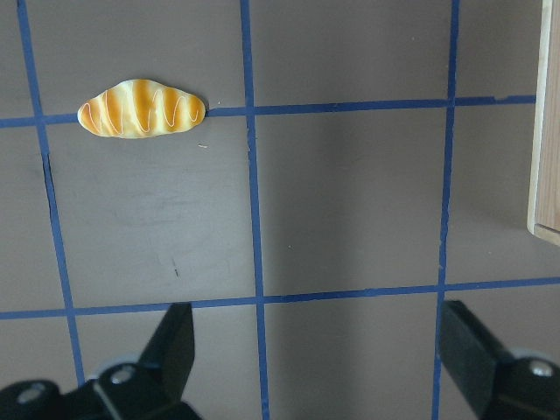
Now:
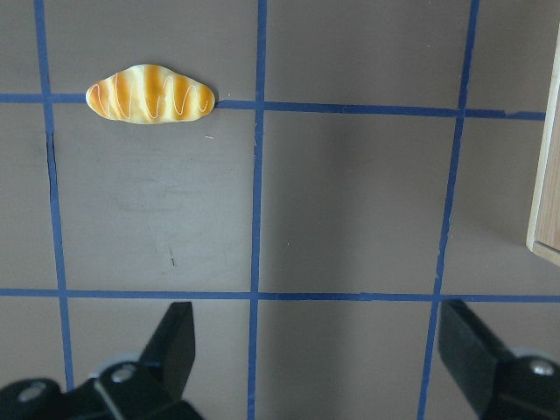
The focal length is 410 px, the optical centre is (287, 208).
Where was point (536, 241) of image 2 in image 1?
[537, 224]
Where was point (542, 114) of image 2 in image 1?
[532, 96]
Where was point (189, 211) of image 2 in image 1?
[188, 221]
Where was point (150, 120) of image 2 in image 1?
[142, 134]
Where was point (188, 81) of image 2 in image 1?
[177, 93]
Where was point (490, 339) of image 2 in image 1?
on the gripper
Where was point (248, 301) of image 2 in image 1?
[254, 306]
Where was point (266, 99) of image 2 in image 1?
[256, 104]
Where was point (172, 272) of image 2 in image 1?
[177, 283]
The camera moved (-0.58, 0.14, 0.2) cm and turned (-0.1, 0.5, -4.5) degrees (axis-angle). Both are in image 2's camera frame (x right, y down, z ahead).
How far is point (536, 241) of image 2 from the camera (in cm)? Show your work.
Match in image 1: (537, 224)
Lens distortion: small
Without the rotation = (537, 224) rotated by (0.1, -0.5, 4.5) degrees = (530, 243)
Parallax in x = 530 - 536 = -6 px, too small to triangulate
Estimated depth ≈ 49.0 cm
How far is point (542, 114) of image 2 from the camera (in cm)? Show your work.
Match in image 1: (532, 96)
Lens distortion: small
Without the rotation = (532, 96) rotated by (0.1, -0.5, 4.5) degrees = (535, 115)
Parallax in x = 535 - 542 = -7 px, too small to triangulate
Estimated depth ≈ 47.5 cm
